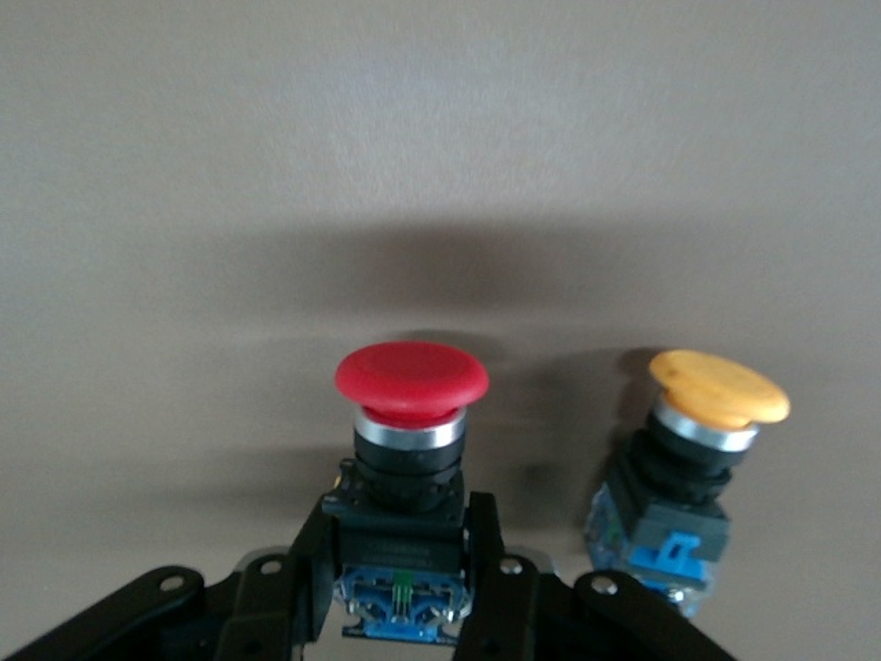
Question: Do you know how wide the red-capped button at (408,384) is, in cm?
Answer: 4 centimetres wide.

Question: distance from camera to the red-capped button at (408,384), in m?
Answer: It's about 0.13 metres away.

